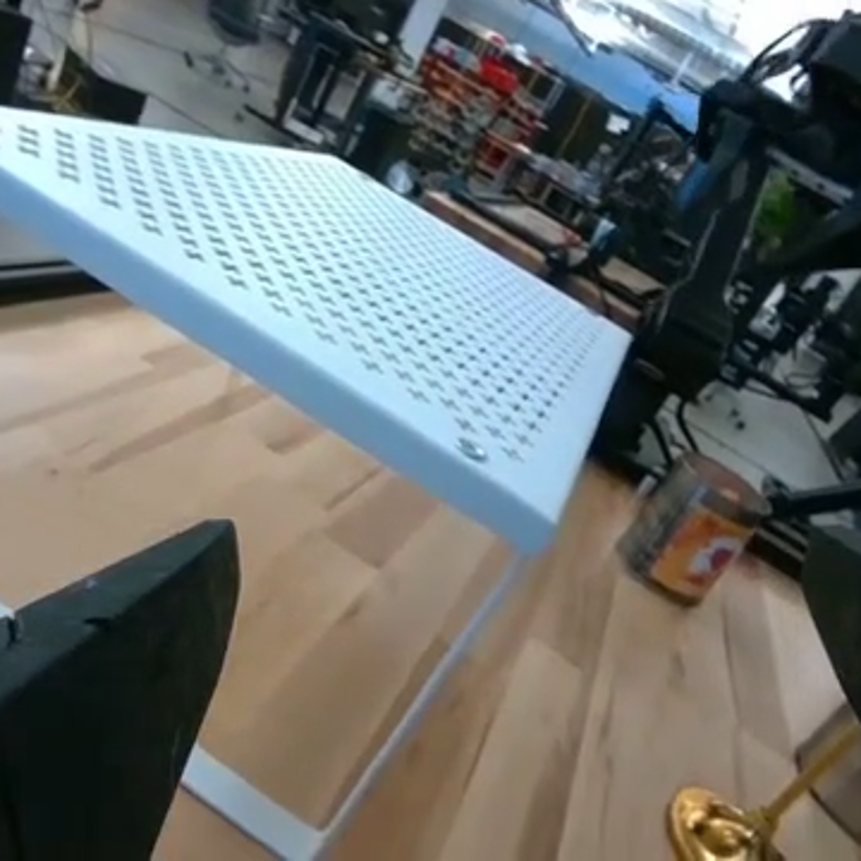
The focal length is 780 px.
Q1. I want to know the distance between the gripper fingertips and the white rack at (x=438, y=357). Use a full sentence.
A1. From the end effector fingertips to the white rack it is 5.8 inches.

